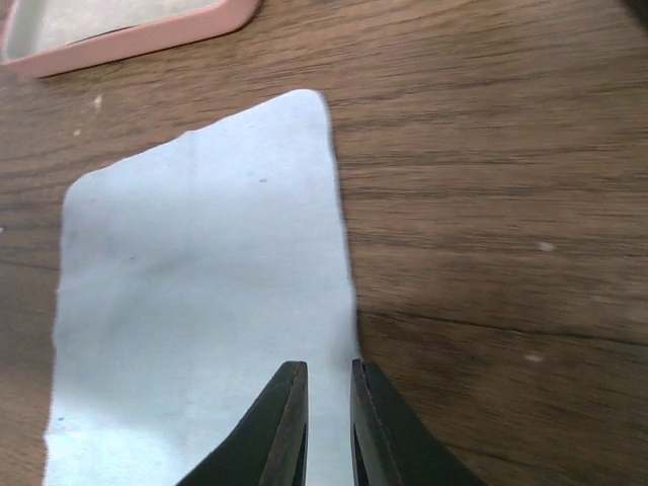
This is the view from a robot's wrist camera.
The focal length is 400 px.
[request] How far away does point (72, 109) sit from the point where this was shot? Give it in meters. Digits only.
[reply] 0.201
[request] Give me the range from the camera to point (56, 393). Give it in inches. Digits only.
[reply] 6.3
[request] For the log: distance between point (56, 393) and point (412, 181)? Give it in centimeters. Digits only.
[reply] 16.4
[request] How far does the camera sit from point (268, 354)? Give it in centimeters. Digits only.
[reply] 12.5
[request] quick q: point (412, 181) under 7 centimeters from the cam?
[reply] No
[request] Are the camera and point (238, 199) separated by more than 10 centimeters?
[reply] Yes
